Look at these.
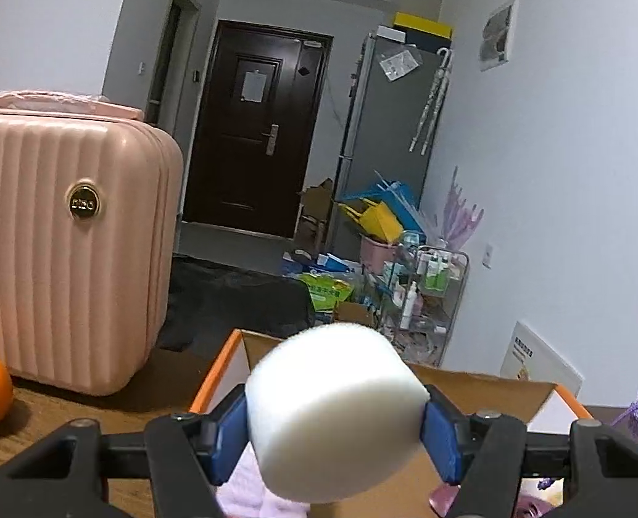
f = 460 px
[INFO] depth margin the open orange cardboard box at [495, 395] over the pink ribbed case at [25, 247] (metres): 0.11
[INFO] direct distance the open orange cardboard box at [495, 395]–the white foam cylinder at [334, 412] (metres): 0.36
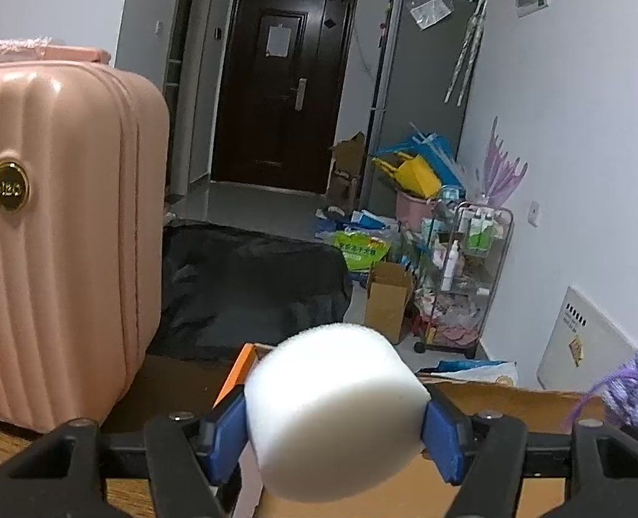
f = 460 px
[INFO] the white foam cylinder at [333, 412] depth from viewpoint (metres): 0.12
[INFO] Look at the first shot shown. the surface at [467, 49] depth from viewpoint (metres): 2.44
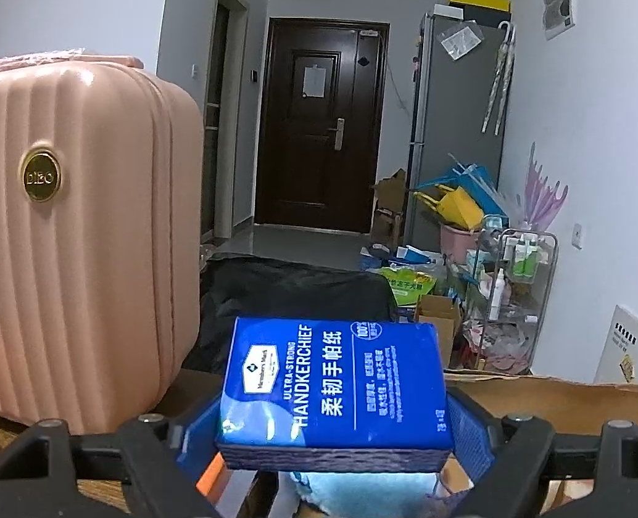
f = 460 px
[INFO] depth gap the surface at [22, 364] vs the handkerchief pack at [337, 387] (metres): 0.10
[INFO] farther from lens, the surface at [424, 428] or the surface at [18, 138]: surface at [18, 138]
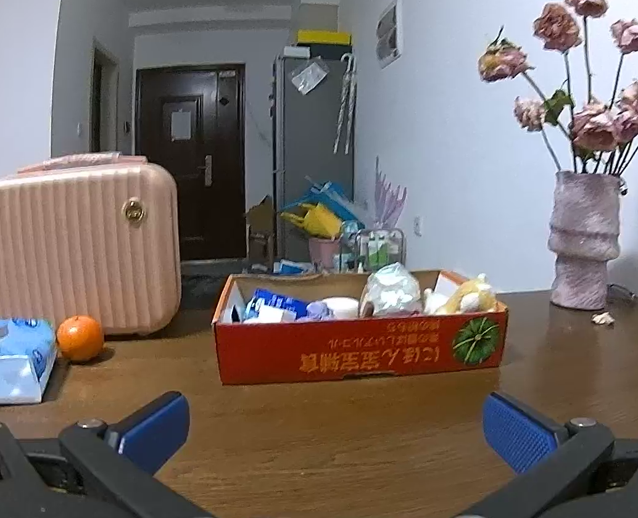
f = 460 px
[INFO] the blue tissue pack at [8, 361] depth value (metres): 0.39
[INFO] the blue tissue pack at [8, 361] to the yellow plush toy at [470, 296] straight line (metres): 0.51
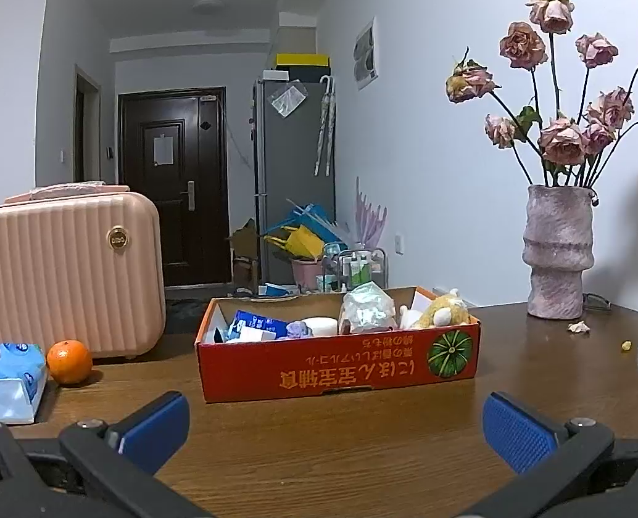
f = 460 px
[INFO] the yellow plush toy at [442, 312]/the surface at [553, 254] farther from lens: surface at [553, 254]
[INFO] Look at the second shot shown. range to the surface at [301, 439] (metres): 0.12
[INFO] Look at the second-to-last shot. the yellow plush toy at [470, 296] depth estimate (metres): 0.50
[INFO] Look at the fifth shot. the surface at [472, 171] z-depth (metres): 1.46
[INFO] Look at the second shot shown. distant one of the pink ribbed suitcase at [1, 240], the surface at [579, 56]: surface at [579, 56]
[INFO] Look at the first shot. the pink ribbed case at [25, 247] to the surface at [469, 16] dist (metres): 2.85
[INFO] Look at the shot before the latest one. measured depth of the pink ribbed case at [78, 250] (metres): 0.56
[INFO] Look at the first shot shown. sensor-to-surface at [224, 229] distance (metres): 4.73
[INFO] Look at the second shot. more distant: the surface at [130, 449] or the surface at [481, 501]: surface at [130, 449]
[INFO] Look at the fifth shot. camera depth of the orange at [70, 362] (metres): 0.52
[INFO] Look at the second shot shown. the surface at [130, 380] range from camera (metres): 0.29
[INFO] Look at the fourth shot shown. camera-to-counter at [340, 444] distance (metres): 0.37
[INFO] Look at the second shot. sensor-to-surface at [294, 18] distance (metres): 4.05
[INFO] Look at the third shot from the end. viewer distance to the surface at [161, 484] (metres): 0.07
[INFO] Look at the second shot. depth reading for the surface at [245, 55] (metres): 4.17
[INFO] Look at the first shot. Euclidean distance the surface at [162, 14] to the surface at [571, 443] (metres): 3.49
